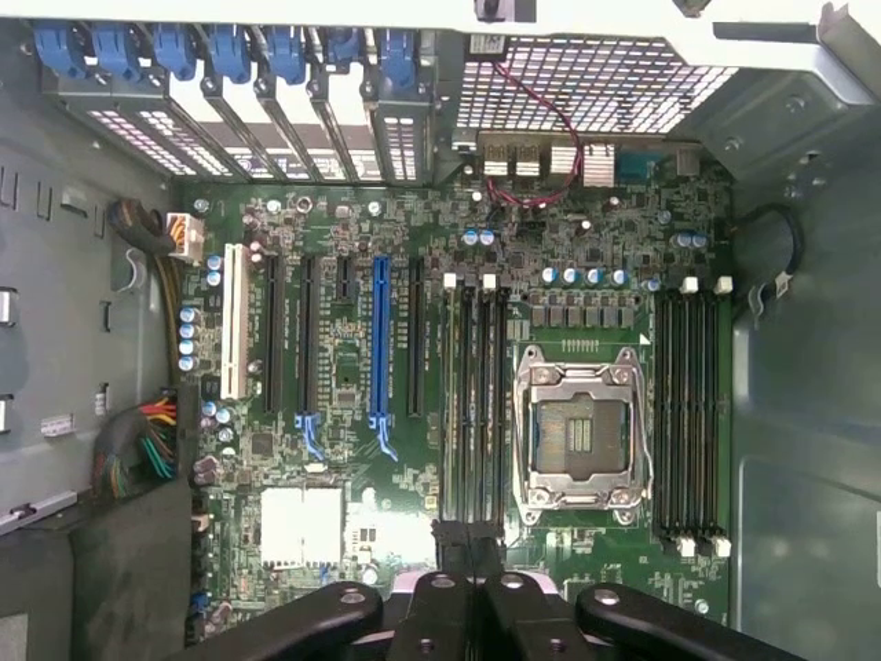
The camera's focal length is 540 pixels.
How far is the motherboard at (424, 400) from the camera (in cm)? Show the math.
Real size: about 30.6 cm
Edge pixels: (203, 406), (730, 392)
Apparent size = sqrt((730 - 203)^2 + (406 - 392)^2) = 527 px
Depth = focal length * real size / apparent size = 540 * 30.6 / 527 = 31.4 cm
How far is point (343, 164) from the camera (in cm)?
28.3
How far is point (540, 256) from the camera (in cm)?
31.9
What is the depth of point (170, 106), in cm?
21.7
